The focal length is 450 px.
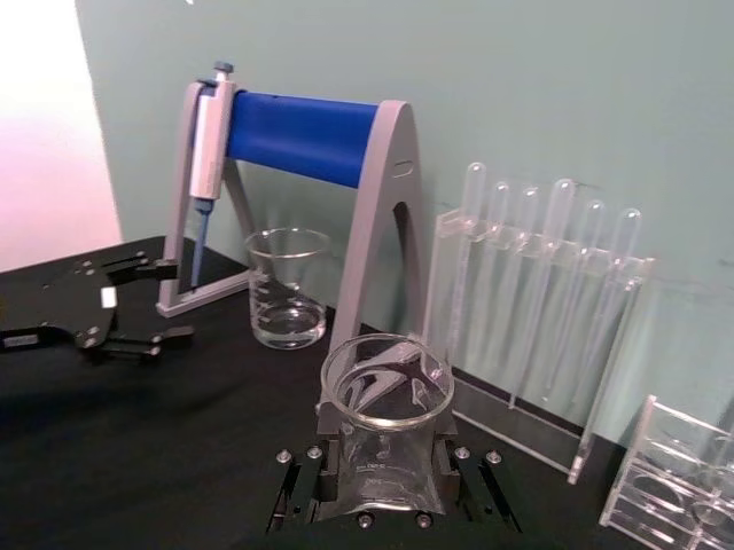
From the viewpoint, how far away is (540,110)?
0.362m

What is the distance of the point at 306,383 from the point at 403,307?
0.472 feet

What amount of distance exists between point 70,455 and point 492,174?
425 millimetres

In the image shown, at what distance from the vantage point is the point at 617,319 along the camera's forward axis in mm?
371

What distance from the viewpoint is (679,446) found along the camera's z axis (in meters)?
0.354

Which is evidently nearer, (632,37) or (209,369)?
(632,37)

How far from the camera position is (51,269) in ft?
2.114

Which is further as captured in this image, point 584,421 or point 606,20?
point 584,421

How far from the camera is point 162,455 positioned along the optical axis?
363 mm

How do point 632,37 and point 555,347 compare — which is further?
point 555,347

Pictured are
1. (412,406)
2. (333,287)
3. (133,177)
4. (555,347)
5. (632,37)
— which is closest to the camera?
(412,406)

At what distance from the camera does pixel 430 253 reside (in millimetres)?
458

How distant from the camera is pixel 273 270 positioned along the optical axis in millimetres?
466

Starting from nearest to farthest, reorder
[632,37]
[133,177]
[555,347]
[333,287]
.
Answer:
[632,37], [555,347], [333,287], [133,177]

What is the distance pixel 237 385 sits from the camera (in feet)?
1.463

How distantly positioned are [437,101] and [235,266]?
0.420 m

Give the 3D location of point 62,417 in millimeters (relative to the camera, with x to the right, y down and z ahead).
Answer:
(-266, 126, 394)

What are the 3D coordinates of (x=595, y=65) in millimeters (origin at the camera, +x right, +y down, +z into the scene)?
(169, -153, 327)

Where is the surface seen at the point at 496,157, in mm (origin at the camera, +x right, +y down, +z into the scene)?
(117, -105, 400)

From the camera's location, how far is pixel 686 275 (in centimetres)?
32.9

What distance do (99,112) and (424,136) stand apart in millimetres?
788

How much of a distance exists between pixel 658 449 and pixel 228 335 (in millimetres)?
436
